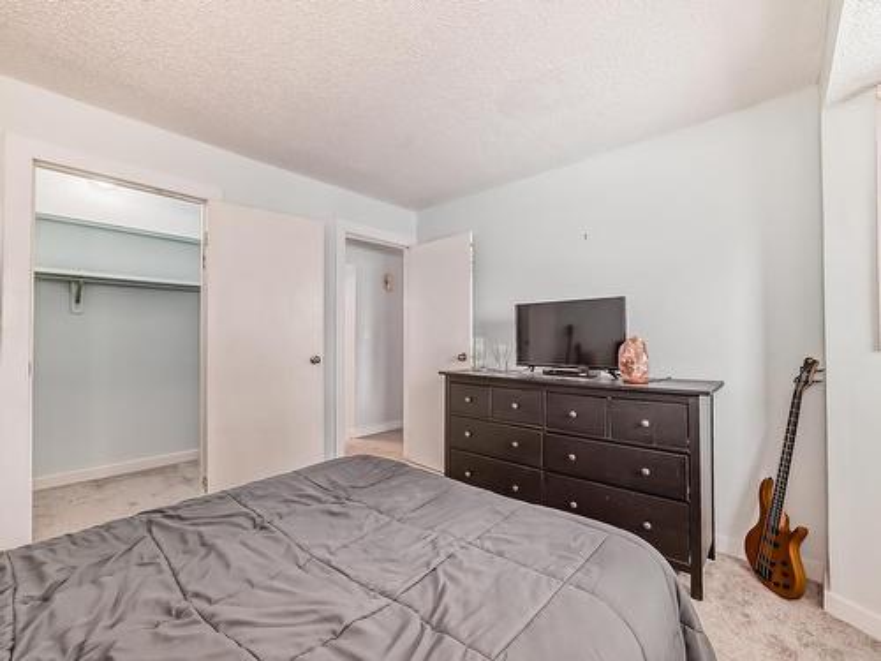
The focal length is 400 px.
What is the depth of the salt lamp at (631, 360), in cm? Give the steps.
Edges: (633, 336), (633, 383)
Actual span ≈ 26.0 cm
Span in pixels = 383 - 336 = 47 px
Distance = focal length * actual span / span in pixels = 400 * 26.0 / 47 = 221.3 cm
